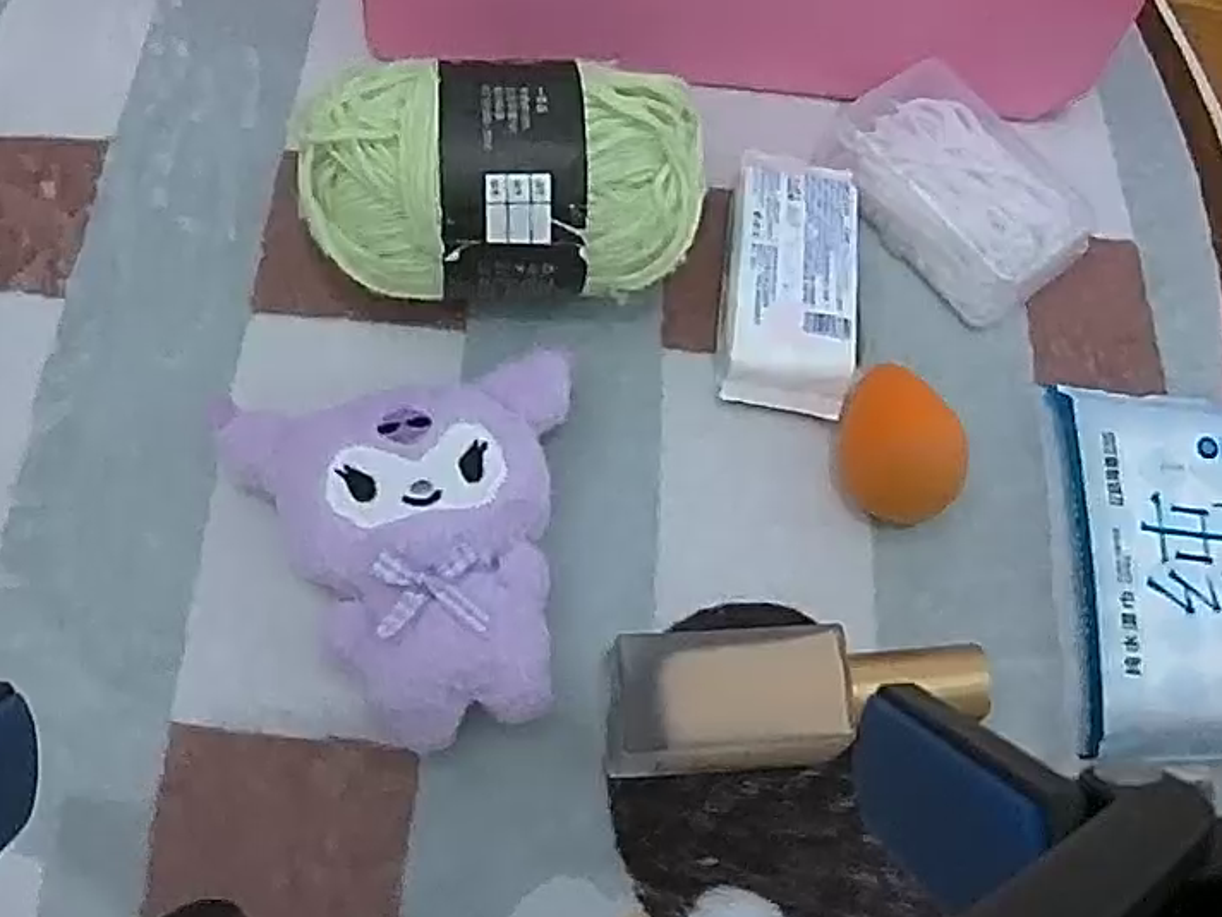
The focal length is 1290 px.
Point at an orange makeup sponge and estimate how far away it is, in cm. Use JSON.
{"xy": [898, 442], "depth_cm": 35.4}
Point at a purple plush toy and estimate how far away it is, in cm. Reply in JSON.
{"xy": [402, 521], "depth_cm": 33.7}
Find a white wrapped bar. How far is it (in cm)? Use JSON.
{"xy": [792, 284], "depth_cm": 39.1}
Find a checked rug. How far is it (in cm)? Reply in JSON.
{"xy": [76, 437], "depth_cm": 38.7}
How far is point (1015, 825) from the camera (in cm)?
9.4
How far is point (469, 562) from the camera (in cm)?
33.7
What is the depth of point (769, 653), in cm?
32.3
